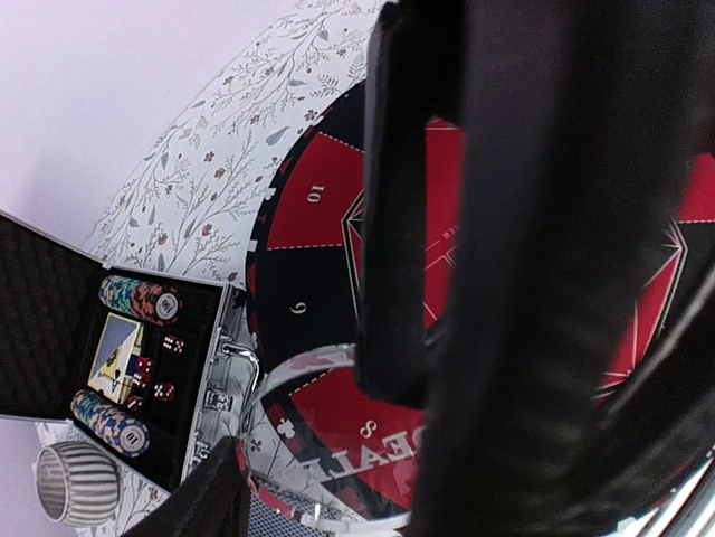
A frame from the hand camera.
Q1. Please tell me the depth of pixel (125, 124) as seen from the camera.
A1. 45.6 centimetres

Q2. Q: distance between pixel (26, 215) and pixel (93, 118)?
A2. 17.1 centimetres

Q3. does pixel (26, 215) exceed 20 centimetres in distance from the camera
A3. yes

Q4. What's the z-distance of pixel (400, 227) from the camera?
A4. 6.7 centimetres

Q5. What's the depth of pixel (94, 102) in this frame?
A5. 40.2 centimetres

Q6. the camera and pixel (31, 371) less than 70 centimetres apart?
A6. yes

